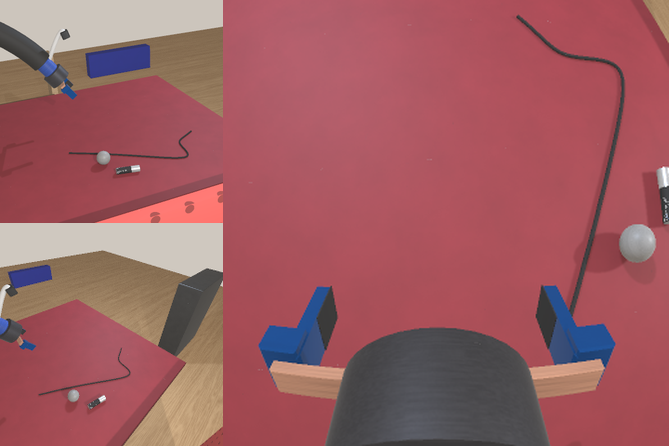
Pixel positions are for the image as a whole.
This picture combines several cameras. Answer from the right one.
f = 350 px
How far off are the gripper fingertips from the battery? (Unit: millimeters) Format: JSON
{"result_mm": 319}
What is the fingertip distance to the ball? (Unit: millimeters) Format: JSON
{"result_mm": 237}
